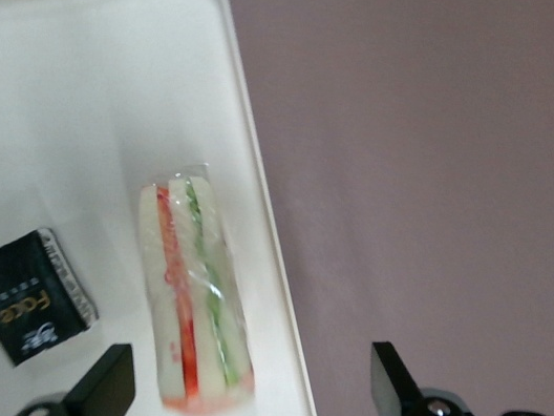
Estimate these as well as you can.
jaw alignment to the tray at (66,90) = 14 cm left, 12 cm up
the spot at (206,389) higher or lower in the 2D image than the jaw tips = Lower
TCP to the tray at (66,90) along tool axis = 14 cm
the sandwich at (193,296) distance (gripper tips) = 7 cm
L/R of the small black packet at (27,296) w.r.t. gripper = Left
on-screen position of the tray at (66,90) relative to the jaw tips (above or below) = Above
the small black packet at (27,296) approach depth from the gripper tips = 9 cm
